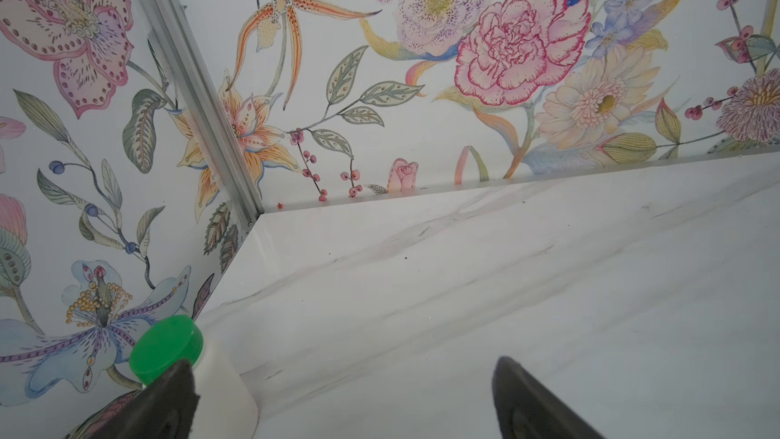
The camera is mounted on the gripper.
[request] Do you know how far the fingertips are from the green cap (centimetres)?
[reply] 14.8
